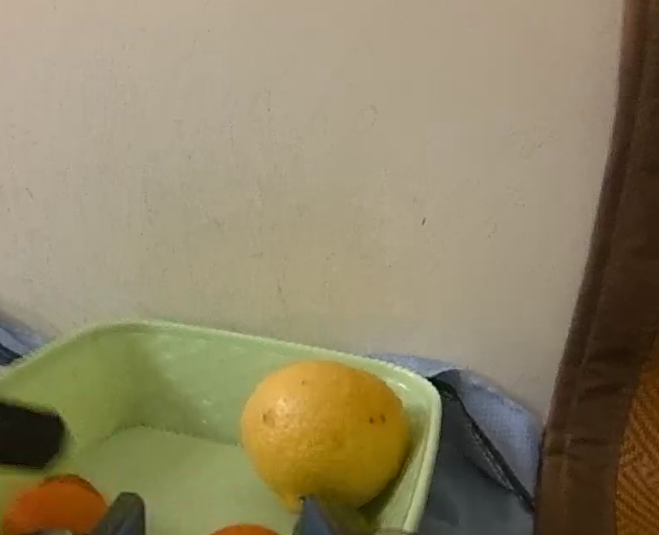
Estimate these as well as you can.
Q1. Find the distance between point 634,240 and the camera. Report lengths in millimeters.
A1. Around 228 mm.

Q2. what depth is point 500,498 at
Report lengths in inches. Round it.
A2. Around 10 in.

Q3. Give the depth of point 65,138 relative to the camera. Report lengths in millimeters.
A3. Around 284 mm.

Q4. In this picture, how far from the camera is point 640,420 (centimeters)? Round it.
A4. Around 25 cm.

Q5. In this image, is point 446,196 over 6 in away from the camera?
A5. Yes.

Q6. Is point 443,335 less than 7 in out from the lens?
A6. No.

